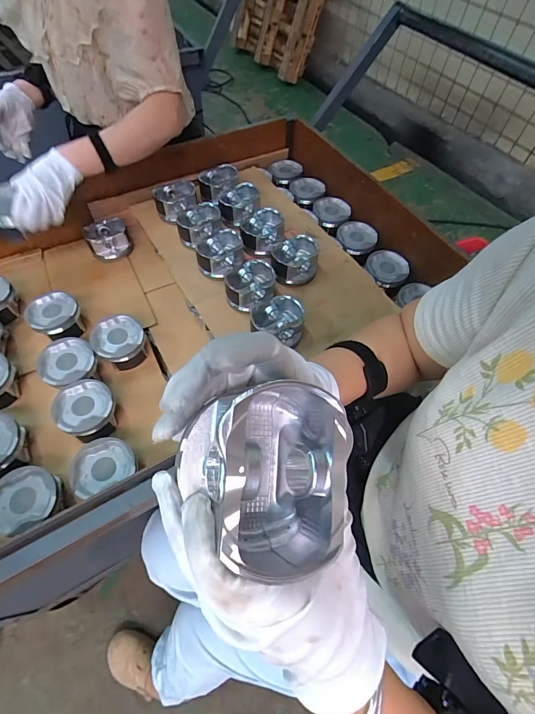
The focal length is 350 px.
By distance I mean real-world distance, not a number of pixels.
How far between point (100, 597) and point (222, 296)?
2.795 feet

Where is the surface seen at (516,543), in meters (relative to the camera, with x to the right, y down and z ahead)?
(0.154, 0.115, 0.216)

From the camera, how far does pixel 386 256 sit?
0.79m

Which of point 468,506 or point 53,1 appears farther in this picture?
point 53,1

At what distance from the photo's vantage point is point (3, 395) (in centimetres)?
60.1

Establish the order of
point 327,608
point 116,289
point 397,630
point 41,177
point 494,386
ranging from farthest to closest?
point 116,289 → point 41,177 → point 397,630 → point 494,386 → point 327,608

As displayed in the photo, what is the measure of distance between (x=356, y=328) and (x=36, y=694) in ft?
3.65

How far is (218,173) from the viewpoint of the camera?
0.85m

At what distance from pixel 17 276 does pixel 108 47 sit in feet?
1.61

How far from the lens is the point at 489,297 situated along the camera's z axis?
0.822 feet

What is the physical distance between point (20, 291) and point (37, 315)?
0.15m

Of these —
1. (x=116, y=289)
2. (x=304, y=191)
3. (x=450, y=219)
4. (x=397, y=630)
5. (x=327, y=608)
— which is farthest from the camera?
(x=450, y=219)

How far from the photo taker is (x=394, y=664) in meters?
0.38

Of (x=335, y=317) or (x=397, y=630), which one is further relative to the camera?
(x=335, y=317)

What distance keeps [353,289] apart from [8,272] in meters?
0.76

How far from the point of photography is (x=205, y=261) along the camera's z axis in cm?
67.9

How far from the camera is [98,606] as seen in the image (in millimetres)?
899

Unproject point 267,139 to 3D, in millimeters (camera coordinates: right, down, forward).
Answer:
(-1, -590, 947)

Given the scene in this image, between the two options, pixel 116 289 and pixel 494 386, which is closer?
pixel 494 386

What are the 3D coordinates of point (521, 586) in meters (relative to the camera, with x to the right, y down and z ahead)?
(0.149, 0.134, 0.204)

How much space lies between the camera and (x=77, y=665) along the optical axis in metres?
0.84

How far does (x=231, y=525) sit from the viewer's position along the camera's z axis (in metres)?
0.17

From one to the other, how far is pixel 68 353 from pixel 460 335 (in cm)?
61.2
